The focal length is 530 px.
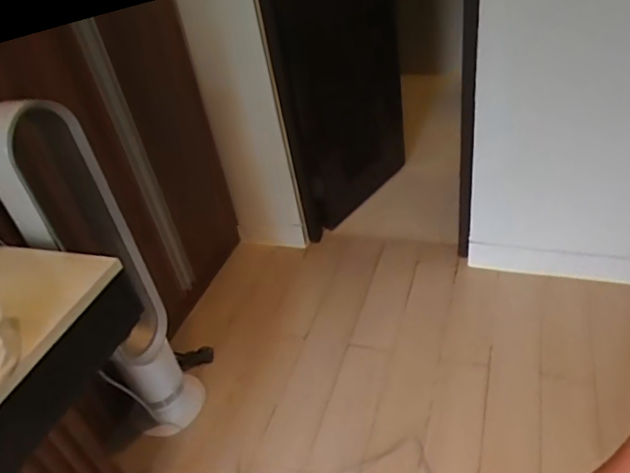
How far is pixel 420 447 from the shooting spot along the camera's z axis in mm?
1397

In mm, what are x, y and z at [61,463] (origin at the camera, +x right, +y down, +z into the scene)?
(-557, 500, 1206)

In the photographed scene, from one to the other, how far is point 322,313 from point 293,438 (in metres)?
0.485

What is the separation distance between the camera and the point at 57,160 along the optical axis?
3.996 ft

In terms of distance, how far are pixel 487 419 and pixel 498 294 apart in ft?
1.950

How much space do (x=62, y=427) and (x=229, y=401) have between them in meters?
0.536

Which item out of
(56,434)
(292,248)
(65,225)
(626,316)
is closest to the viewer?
(56,434)

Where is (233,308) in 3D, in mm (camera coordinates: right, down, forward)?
(-280, 250, 1855)

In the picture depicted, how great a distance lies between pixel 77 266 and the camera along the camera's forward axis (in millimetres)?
1047

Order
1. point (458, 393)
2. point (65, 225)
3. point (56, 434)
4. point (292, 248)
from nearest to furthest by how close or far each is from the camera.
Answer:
1. point (56, 434)
2. point (65, 225)
3. point (458, 393)
4. point (292, 248)

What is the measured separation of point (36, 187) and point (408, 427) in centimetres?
111.0

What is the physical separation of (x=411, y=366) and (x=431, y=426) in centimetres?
19.7

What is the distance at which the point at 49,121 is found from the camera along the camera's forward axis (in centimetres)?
113.3

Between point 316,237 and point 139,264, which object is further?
point 316,237

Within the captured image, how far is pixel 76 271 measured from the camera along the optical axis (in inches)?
41.18

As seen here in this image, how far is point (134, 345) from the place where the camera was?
4.750 ft

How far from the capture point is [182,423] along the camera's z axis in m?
1.535

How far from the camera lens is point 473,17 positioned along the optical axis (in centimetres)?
192.2

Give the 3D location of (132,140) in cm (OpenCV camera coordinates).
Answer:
(-53.6, -28.4, 160.0)

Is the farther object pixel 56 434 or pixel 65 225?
pixel 65 225

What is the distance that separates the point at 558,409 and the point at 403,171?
59.62 inches

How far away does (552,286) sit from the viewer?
1.925 meters
